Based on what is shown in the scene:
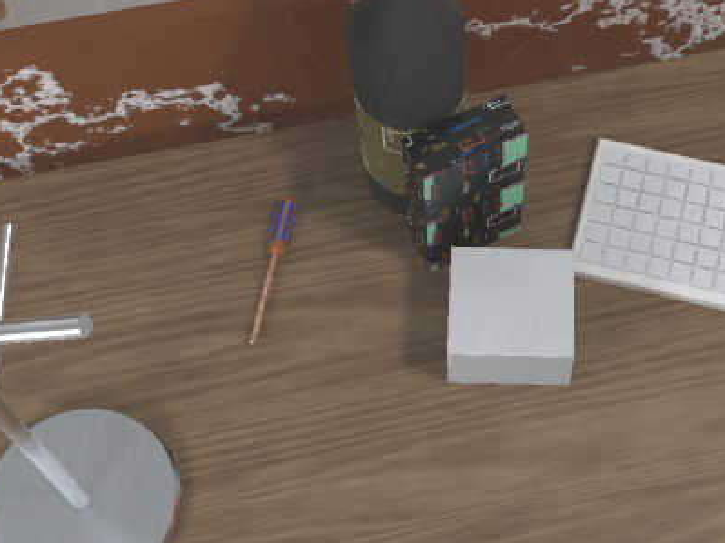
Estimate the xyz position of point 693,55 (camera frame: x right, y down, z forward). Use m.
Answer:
(0.300, -0.197, 1.328)

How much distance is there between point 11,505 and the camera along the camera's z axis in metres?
1.191

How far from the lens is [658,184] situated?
1.260 metres

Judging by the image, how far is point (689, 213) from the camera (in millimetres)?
1247

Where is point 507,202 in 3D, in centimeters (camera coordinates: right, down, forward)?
(11.8, -5.6, 120.6)

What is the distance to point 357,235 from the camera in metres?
1.278

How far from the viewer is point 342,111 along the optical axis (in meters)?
1.377

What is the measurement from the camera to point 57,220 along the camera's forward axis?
1.302 metres

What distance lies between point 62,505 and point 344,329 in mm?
261

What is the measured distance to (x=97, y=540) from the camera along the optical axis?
1.175 meters

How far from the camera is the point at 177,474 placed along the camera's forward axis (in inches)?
46.97
